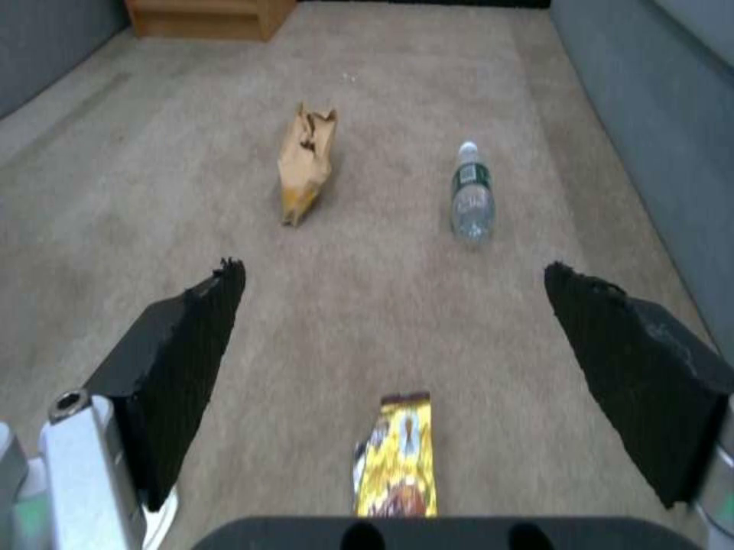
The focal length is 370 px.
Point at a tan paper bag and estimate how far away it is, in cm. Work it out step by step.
Location: (306, 161)
Edges: (278, 160), (331, 170)
Size in pixels = sqrt((331 - 278)**2 + (170 - 160)**2) = 54 px
Physical size ~ 8.0 cm
Distance from the camera = focal length * physical size / size in pixels = 370 * 8.0 / 54 = 54.8 cm
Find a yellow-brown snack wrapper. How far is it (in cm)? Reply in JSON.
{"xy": [398, 458], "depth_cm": 33.0}
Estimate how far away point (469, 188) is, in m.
0.49
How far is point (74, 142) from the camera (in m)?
0.71
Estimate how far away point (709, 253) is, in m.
0.43
